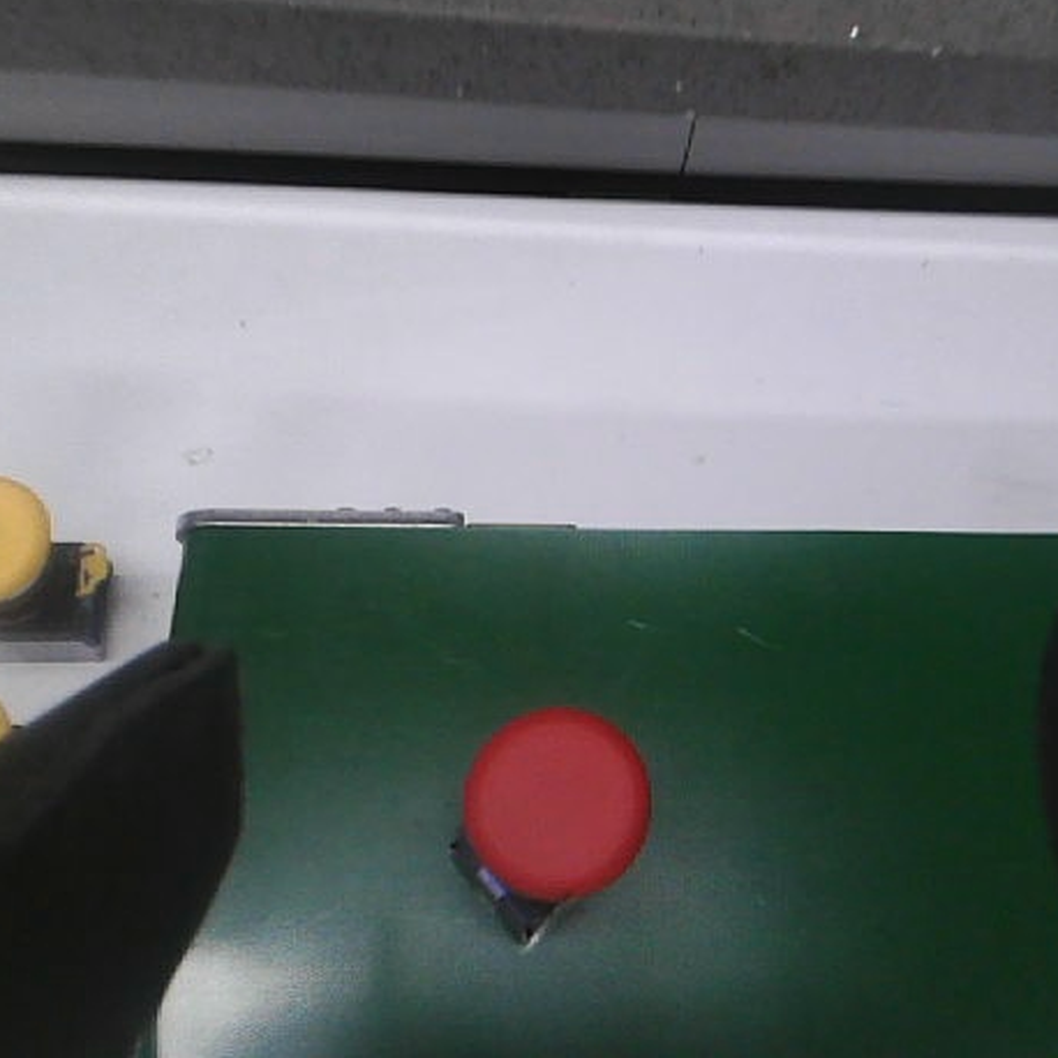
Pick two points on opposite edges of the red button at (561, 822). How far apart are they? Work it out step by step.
Actual span ~ 3.6 cm
Opposite edges: (495, 735), (609, 886)
Apparent span = sqrt((609 - 495)**2 + (886 - 735)**2) = 189 px
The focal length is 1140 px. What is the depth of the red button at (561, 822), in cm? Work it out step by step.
Distance from the camera = focal length * actual span / apparent span = 1140 * 3.6 / 189 = 21.7 cm
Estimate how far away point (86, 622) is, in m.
0.349
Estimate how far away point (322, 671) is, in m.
0.310
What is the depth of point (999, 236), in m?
0.490
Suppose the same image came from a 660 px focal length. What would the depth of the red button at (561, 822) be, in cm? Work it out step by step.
Distance from the camera = focal length * actual span / apparent span = 660 * 3.6 / 189 = 12.6 cm
